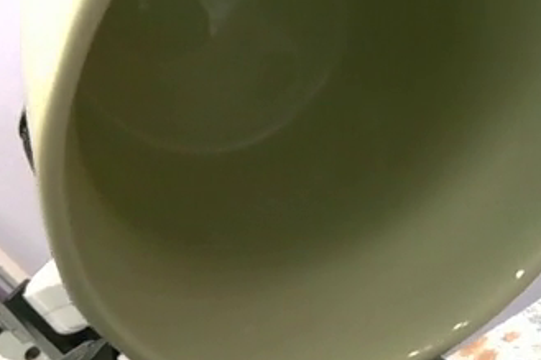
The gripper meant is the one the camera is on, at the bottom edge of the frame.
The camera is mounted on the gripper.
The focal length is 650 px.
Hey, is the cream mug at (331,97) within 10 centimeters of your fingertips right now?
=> yes
